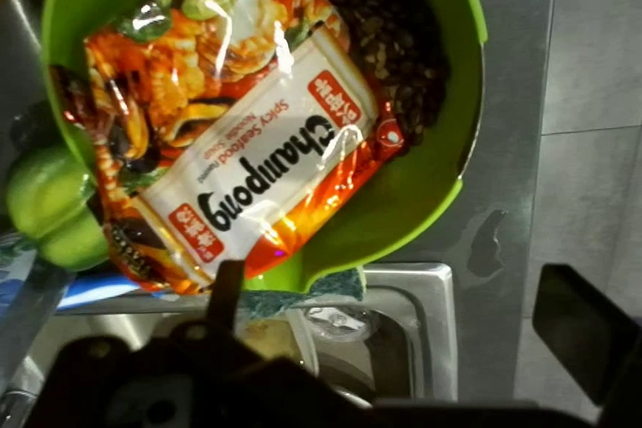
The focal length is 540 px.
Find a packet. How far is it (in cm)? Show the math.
Pixel: (238, 121)
Opposite edges: (146, 0), (292, 253)
Size in the image = √((292 - 146)² + (253 - 0)²) = 292 px
True size ≈ 13.2 cm
Distance = focal length · true size / size in the image = 540 · 13.2 / 292 = 24.4 cm
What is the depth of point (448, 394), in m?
0.47
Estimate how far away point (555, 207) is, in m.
1.46
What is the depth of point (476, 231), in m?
0.36
